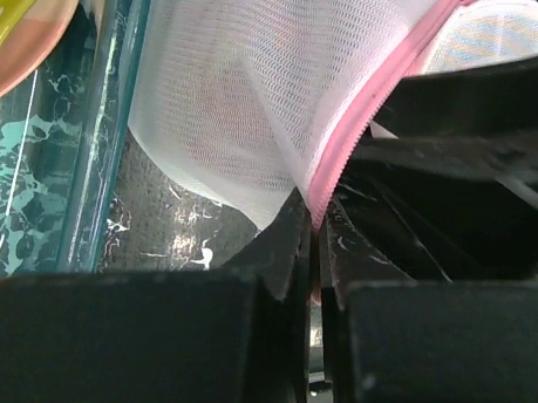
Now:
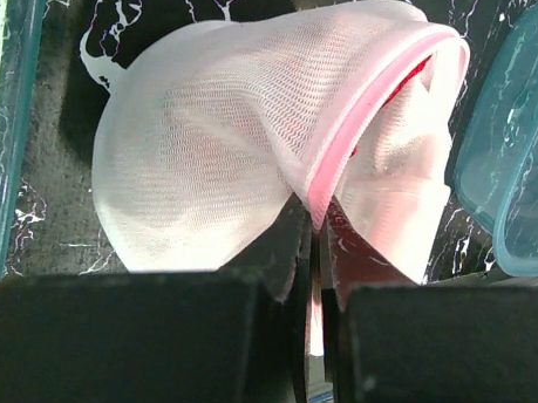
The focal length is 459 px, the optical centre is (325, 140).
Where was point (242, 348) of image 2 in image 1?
on the gripper
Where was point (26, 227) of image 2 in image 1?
[114, 235]
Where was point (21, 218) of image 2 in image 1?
[111, 227]
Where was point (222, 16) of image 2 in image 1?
hidden
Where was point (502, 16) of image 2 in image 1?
out of view
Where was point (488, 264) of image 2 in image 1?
out of view
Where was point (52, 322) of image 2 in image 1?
on the gripper
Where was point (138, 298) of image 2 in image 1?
on the gripper
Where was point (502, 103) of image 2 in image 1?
out of view
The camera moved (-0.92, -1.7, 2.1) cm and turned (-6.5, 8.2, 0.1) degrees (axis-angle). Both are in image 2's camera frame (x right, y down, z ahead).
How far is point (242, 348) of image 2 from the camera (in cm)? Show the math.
In image 1: it moves with the camera, so can't triangulate
Depth ≈ 3.4 cm
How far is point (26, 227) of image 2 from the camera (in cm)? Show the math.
In image 1: (114, 235)
Lens distortion: small
Corrected for the turn = (114, 235) rotated by (6.5, -8.2, -0.1) degrees = (33, 188)
Disparity in y = 188 - 227 = -39 px
Pixels from centre = 188 - 140 = 48 px
Depth = (focal length × move down - pixels from centre × move ahead) / disparity = (459 × (-1.7) - 48 × 2.1) / (-39) = (-780.3 - 100.8) / (-39) = -881.1 / (-39) = 22.6 cm
